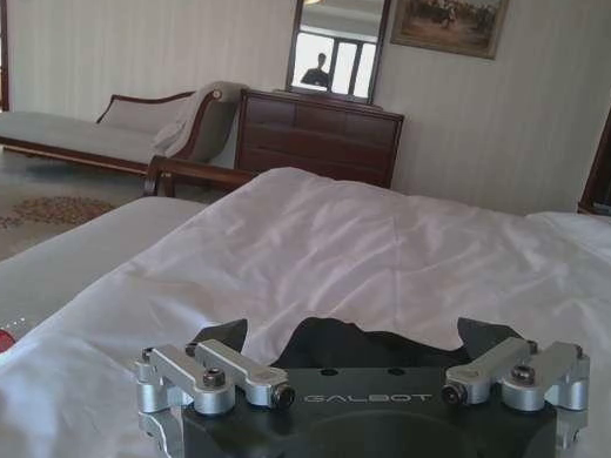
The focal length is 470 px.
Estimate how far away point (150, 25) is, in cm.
356.8
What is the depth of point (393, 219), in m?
1.332
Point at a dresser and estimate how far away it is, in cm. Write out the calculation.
Pixel: (341, 140)
Endpoints: (239, 128), (398, 147)
Size in pixels = √((398 - 239)² + (147 - 128)²) = 160 px
Actual size ≈ 111.8 cm
Distance = focal length × actual size / size in pixels = 470 × 111.8 / 160 = 328.4 cm
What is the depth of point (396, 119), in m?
3.155
